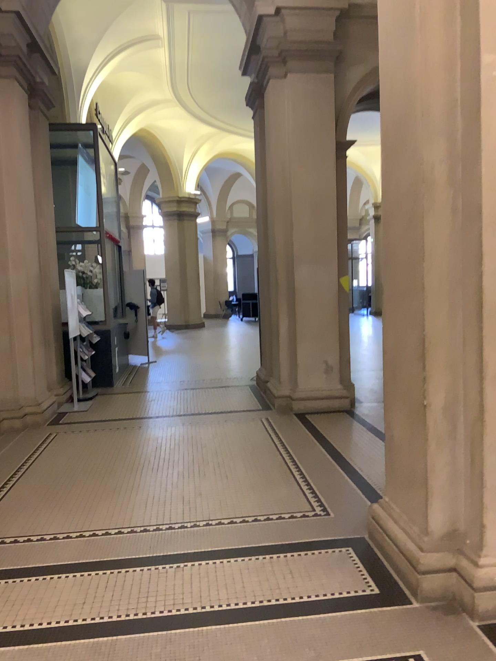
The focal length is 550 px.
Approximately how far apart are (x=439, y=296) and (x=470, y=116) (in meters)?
0.83

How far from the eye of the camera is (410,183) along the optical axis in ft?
8.66

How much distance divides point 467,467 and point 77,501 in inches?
106

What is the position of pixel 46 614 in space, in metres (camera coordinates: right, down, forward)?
(-0.94, 1.37, 2.59)

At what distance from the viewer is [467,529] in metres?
2.64

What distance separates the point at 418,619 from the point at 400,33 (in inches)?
110

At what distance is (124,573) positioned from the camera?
2.94m

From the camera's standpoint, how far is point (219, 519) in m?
3.55

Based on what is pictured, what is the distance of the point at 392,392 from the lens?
2891 mm

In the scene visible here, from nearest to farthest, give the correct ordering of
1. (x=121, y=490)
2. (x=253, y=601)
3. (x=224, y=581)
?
1. (x=253, y=601)
2. (x=224, y=581)
3. (x=121, y=490)

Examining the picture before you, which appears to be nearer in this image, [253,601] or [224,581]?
[253,601]

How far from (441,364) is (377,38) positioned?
68.8 inches

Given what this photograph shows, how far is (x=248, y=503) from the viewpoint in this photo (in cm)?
379

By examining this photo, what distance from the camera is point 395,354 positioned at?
285cm

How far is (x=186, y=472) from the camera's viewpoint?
4457 millimetres

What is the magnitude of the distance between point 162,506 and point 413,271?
2.34m

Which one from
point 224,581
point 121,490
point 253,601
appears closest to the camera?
point 253,601

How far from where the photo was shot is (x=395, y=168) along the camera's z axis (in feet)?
9.06

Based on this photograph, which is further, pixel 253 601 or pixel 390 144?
pixel 390 144

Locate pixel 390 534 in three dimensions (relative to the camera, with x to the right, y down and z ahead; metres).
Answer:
(0.77, 1.14, 2.96)

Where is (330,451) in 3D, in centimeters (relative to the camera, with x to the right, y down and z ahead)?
(73, 112, 477)

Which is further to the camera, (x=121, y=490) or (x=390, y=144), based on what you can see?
(x=121, y=490)

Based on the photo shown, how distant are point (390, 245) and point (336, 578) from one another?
172 cm
